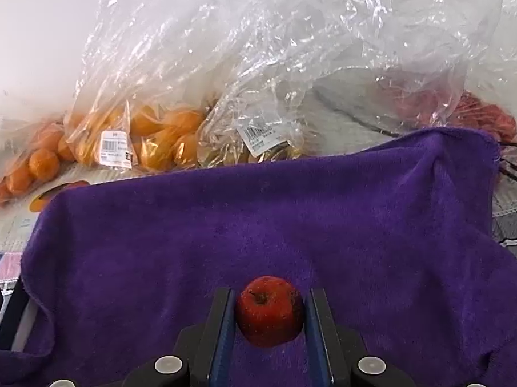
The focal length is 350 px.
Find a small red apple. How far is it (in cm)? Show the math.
Pixel: (271, 309)
Endpoints: (269, 276), (269, 347)
Apparent span = 347 - 276 = 71 px
True span ≈ 2.4 cm
Depth = focal length × true span / apparent span = 350 × 2.4 / 71 = 11.8 cm
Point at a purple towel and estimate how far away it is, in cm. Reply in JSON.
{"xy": [388, 226], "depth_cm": 24.1}
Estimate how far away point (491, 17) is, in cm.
16.7
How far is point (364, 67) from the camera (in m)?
0.24
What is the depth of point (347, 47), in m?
0.23
